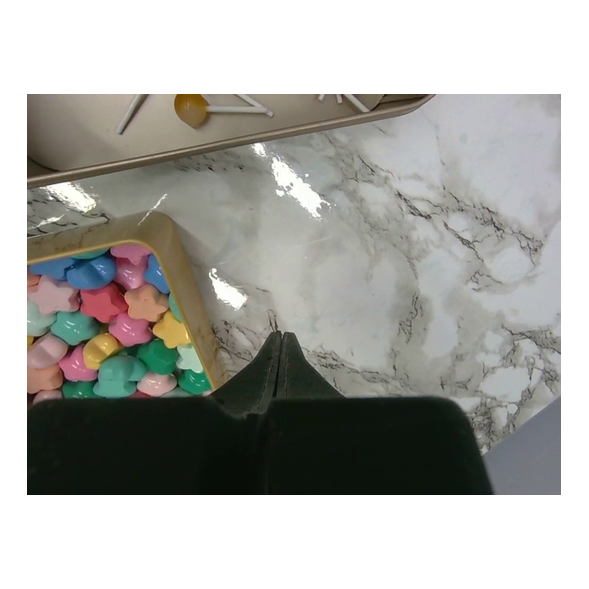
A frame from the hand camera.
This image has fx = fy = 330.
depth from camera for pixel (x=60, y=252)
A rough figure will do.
~13 cm
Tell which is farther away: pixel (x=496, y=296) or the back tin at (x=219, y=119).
pixel (x=496, y=296)
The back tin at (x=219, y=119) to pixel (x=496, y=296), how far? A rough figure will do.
~23 cm
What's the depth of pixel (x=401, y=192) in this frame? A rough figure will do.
~20 cm
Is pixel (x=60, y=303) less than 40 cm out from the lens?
yes
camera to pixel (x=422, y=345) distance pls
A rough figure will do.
~26 cm
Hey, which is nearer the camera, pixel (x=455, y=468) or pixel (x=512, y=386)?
pixel (x=455, y=468)
